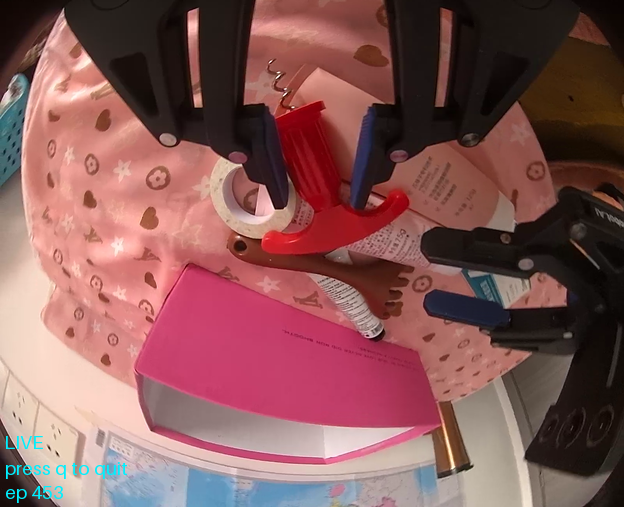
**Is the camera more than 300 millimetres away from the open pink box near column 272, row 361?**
no

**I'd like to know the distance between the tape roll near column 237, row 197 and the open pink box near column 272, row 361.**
115 millimetres

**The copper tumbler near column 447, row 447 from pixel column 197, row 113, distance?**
627 millimetres

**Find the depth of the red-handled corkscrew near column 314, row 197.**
118 millimetres

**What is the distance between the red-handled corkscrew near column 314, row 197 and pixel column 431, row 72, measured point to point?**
84 millimetres

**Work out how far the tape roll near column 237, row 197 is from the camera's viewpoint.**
149 millimetres

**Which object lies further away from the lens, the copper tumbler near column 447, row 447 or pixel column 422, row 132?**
the copper tumbler near column 447, row 447

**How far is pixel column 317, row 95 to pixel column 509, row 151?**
145 millimetres

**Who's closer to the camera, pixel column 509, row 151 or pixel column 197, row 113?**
pixel column 197, row 113

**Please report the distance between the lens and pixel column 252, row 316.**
178 millimetres

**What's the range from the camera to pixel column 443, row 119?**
62 millimetres

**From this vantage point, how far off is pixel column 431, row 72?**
41 millimetres

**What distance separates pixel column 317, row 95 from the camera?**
106 millimetres

